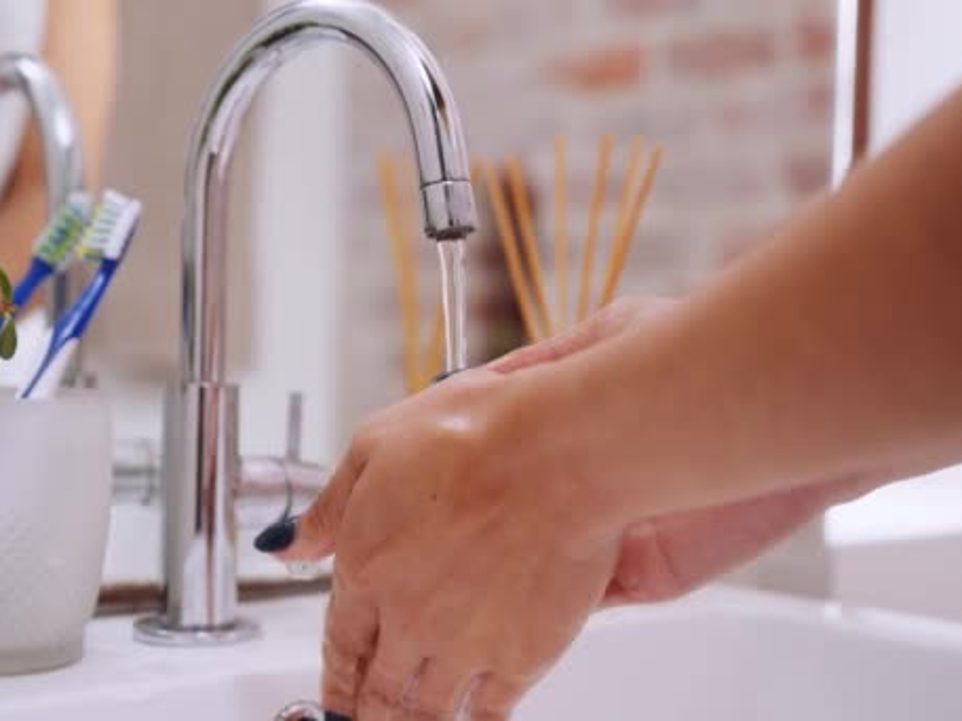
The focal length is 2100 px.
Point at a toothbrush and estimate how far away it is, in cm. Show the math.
Location: (85, 306)
Edges: (39, 397), (127, 199)
Size in the image = √((127 - 39)² + (397 - 199)²) = 217 px
True size ≈ 7.7 cm
Depth = focal length × true size / size in the image = 2100 × 7.7 / 217 = 74.5 cm
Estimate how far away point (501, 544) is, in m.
0.57
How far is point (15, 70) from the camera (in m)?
0.82
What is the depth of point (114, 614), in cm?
83.2
